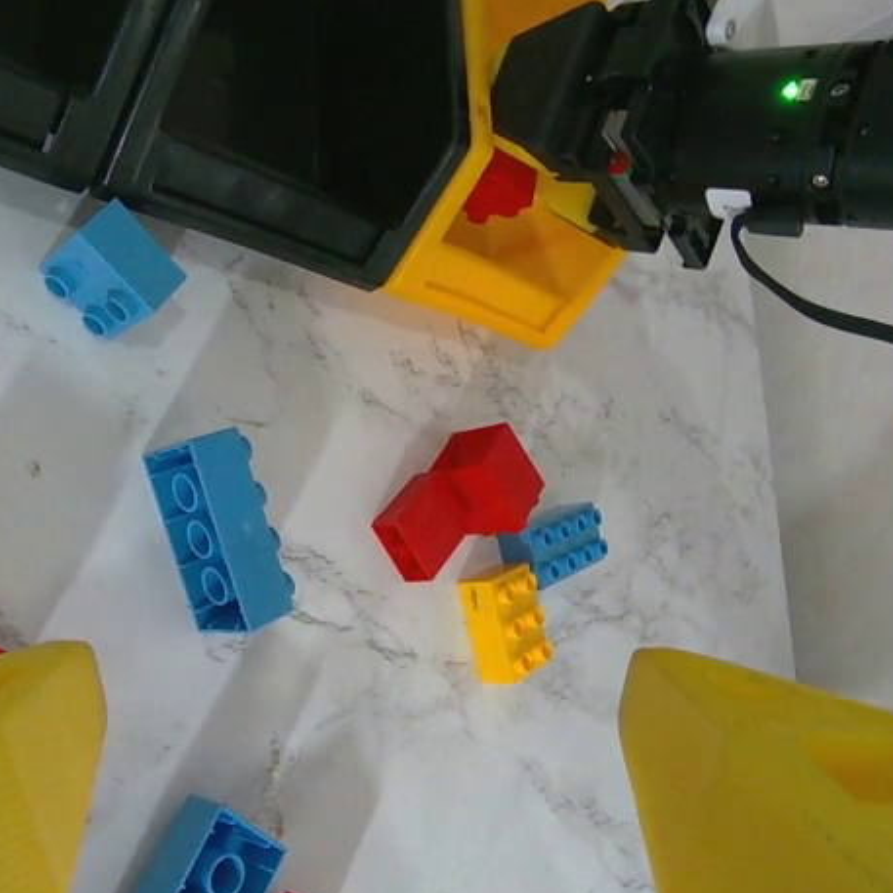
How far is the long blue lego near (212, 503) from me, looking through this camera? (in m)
0.235

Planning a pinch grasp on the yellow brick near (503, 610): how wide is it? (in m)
0.035

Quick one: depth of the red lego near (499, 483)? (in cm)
33.3

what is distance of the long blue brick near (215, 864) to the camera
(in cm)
23.4

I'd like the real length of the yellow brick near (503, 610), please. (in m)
0.050

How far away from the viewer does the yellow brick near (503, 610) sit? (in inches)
13.5

